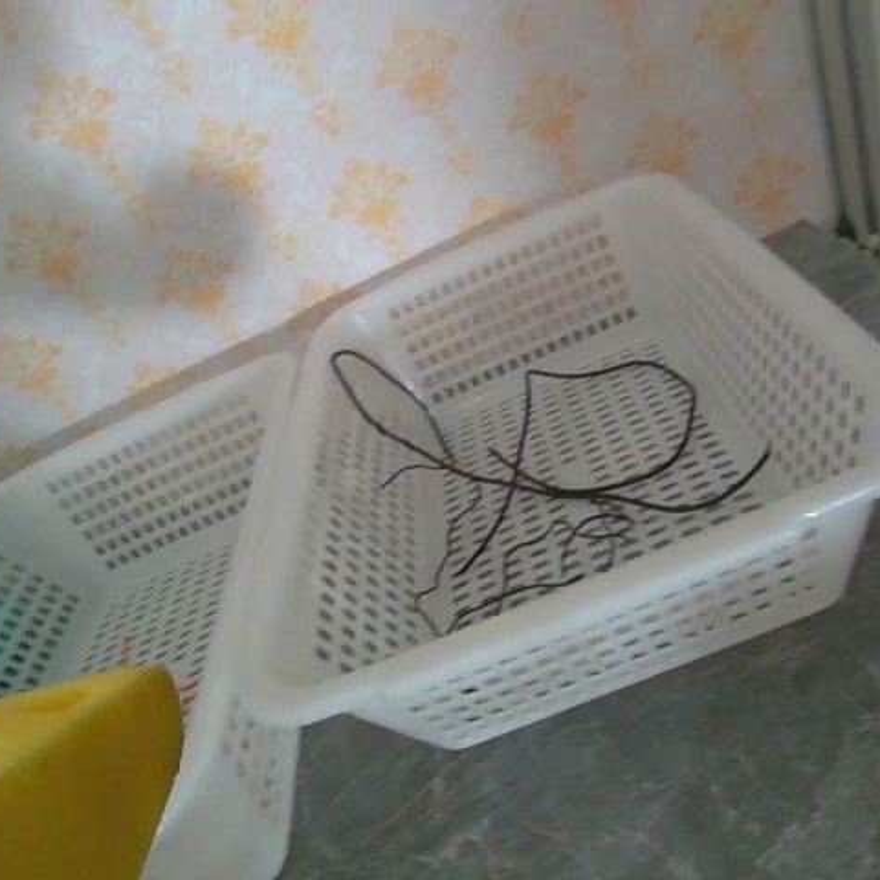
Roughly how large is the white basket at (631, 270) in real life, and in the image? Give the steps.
Real size ≈ 25.7 cm
Edges: (265, 573), (869, 337)
Size in the image = √((869 − 265)² + (573 − 337)²) = 648 px
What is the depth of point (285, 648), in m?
0.27
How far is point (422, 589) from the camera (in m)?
0.39
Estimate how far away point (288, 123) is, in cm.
48.0
